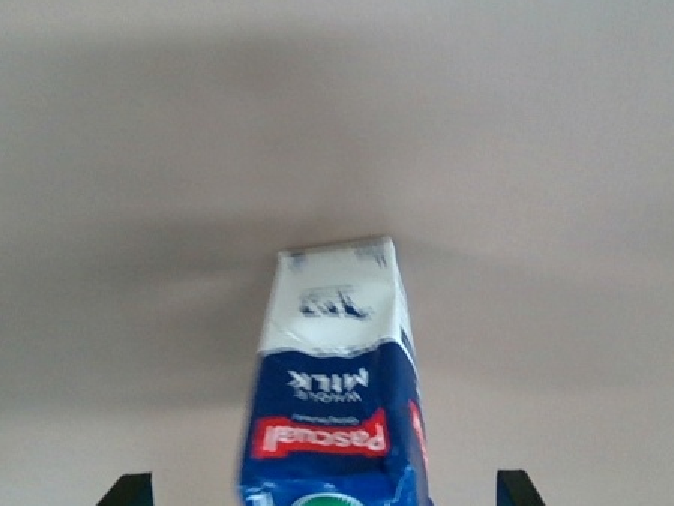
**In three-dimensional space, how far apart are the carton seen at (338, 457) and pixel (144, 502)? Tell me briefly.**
Around 3.8 in.

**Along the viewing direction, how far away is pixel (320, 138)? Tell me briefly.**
Approximately 14.0 in.

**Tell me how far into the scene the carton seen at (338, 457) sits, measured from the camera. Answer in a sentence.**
Its depth is about 8.9 in.

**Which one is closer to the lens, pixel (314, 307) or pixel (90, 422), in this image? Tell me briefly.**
Closer: pixel (314, 307)

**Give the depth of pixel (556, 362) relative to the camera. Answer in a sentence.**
The depth is 16.4 in.

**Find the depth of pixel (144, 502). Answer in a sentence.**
Pixel (144, 502) sits about 5.6 in away.

